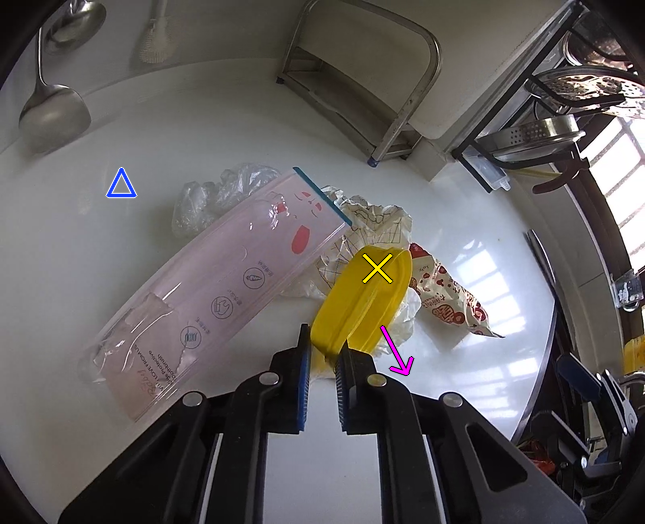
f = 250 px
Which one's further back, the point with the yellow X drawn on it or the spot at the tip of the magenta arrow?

the spot at the tip of the magenta arrow

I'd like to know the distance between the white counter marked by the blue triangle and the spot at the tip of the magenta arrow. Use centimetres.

28.4 cm

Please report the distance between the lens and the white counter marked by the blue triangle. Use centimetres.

15.1 cm

